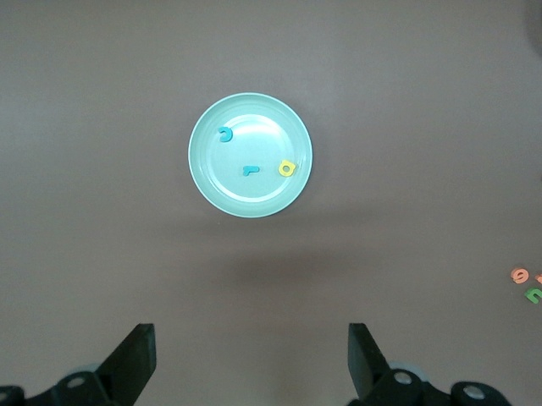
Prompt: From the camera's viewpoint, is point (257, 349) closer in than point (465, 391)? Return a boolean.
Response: False

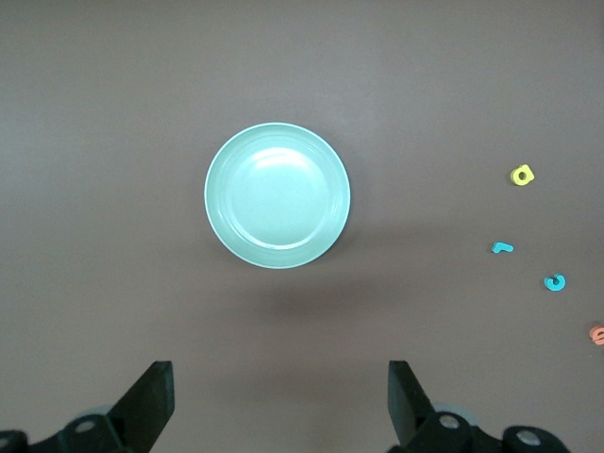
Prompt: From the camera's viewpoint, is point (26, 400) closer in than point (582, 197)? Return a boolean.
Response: False

